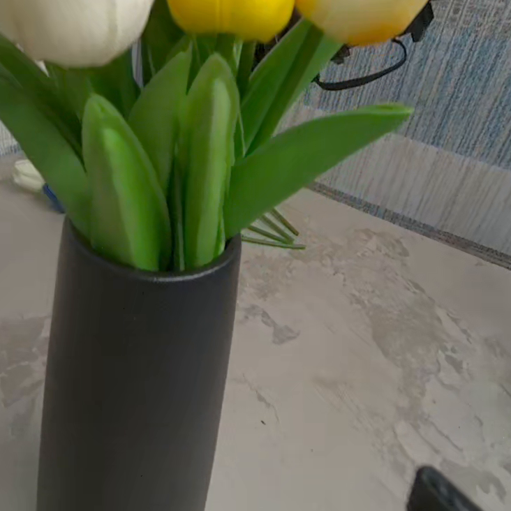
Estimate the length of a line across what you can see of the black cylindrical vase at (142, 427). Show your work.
True span ≈ 7.5 cm
Endpoints: (43, 417), (216, 436)
Span in pixels = √((216 − 43)² + (436 − 417)²) = 174 px
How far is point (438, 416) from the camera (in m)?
0.405
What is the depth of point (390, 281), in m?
0.561
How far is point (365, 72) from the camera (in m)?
0.686
